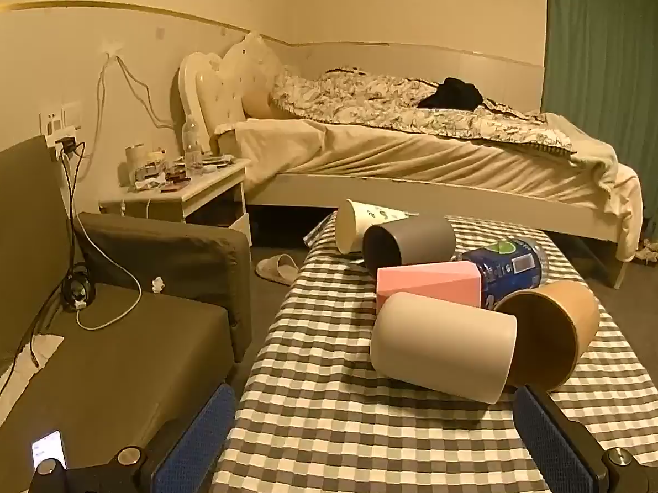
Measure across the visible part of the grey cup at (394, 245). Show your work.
True size ≈ 11.4 cm
Edges: (362, 253), (454, 233)
Size in pixels = √((454 - 362)² + (253 - 233)²) = 94 px
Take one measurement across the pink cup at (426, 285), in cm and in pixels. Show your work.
True size ≈ 9.4 cm
Edges: (376, 288), (481, 283)
Size in pixels = √((481 - 376)² + (288 - 283)²) = 105 px
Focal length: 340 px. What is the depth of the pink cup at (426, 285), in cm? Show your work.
Distance = focal length × true size / size in pixels = 340 × 9.4 / 105 = 30.4 cm
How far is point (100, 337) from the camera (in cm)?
53.4
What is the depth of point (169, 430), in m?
0.073
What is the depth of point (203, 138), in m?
1.211
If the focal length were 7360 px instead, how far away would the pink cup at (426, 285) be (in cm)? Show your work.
Distance = focal length × true size / size in pixels = 7360 × 9.4 / 105 = 658.9 cm
